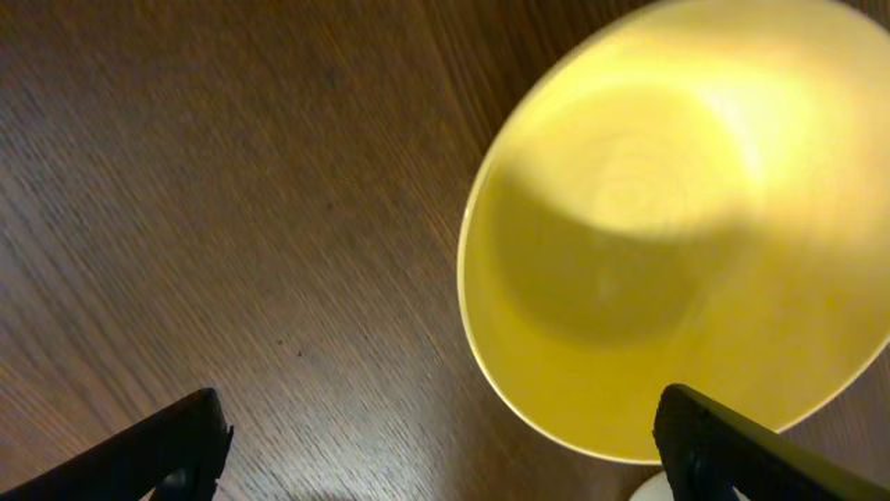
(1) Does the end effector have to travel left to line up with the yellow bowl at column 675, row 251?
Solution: No
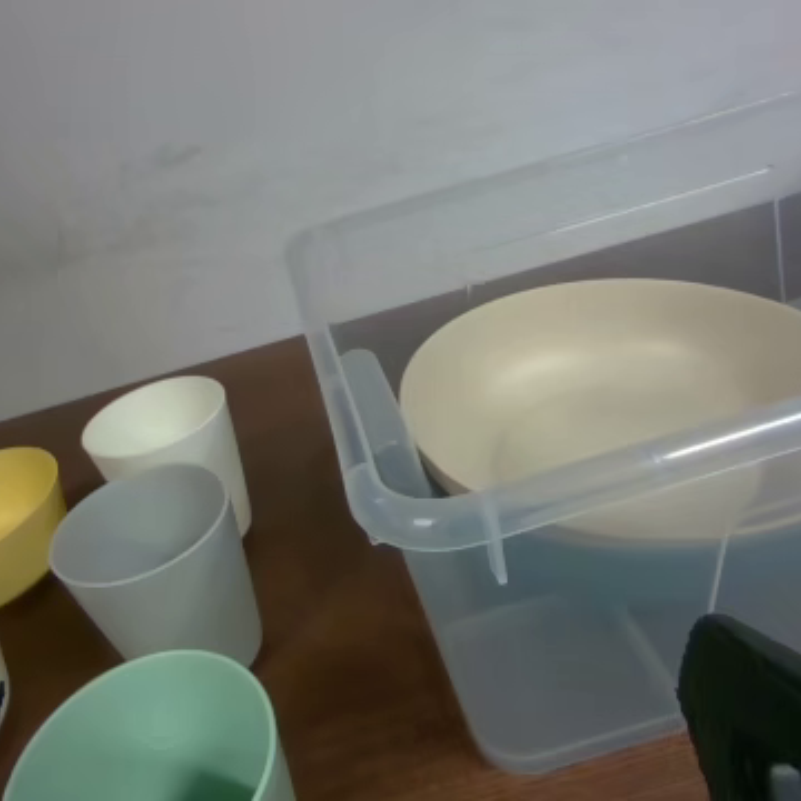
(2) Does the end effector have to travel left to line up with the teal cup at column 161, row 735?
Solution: Yes
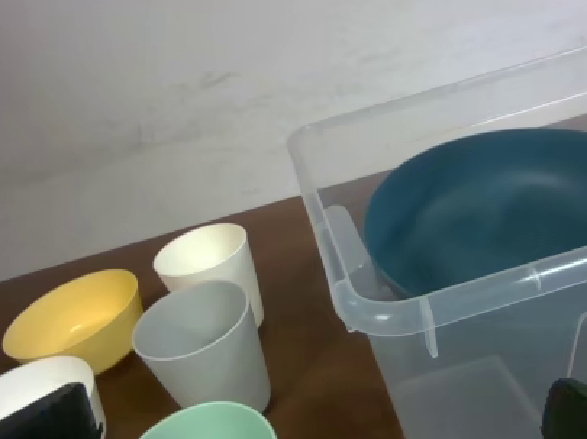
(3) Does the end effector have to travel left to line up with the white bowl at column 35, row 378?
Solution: Yes
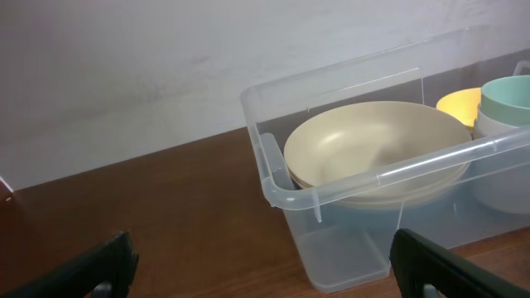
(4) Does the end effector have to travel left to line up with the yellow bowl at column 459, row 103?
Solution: No
